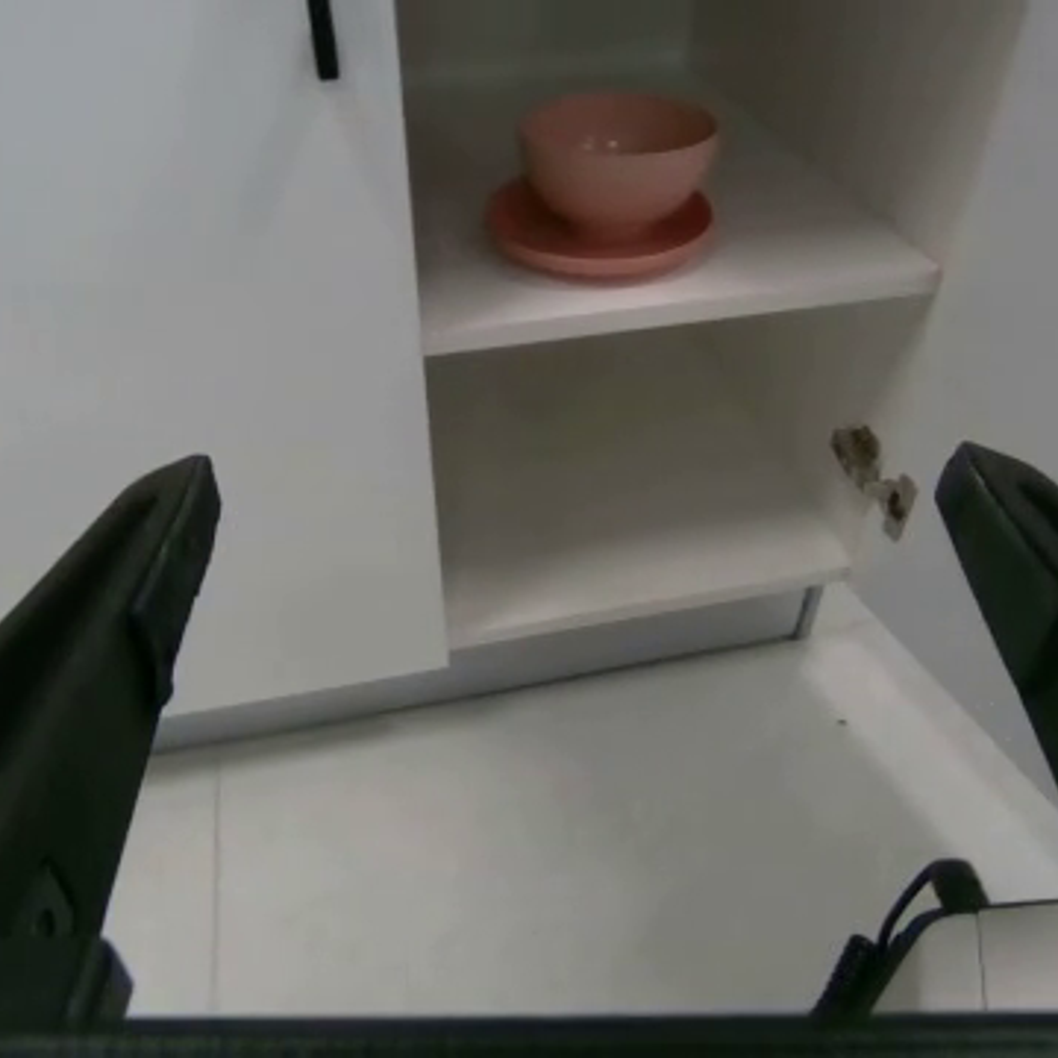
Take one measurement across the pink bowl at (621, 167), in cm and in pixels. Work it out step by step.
Actual size ≈ 12.4 cm
Edges: (527, 167), (709, 167)
Size in pixels = 709 - 527 = 182 px
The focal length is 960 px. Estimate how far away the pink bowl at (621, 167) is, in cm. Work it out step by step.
Distance = focal length * actual size / size in pixels = 960 * 12.4 / 182 = 65.4 cm
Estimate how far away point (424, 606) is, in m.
0.728
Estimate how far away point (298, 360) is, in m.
0.571
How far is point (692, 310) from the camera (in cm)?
63.4
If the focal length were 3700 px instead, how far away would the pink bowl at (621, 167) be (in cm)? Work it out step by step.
Distance = focal length * actual size / size in pixels = 3700 * 12.4 / 182 = 252.1 cm
